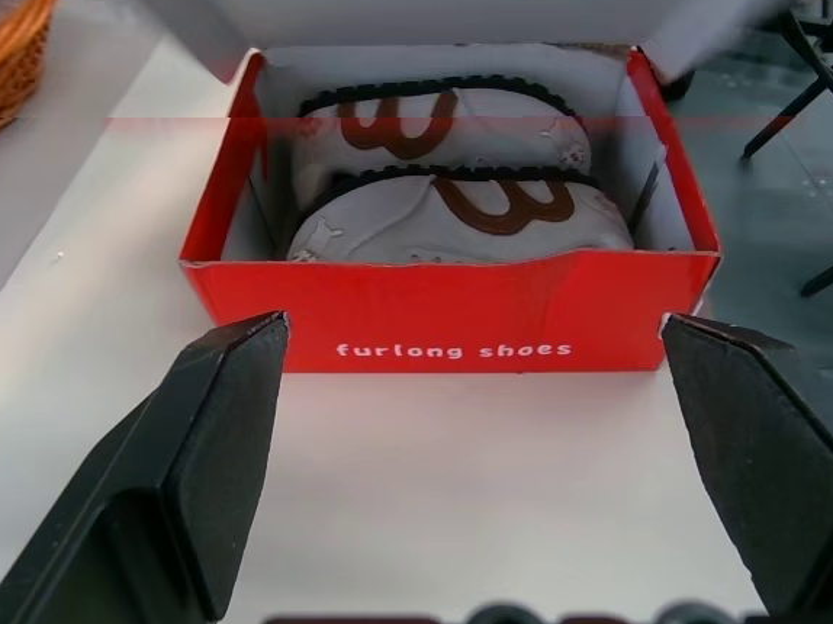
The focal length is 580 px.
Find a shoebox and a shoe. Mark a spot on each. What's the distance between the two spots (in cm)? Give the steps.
Shoebox: pixel (444, 324), depth ≈ 22.0 cm
Shoe: pixel (395, 215), depth ≈ 24.5 cm
Offset across the image ≈ 5.0 cm
Depth offset = 24.5 - 22.0 = 2.5 cm
Straight-line distance = √(offset across the image² + depth offset²) = √(5.0² + 2.5²) = 5.6 cm
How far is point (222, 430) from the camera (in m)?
0.07
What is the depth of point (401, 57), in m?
0.28
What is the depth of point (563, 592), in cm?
18.6
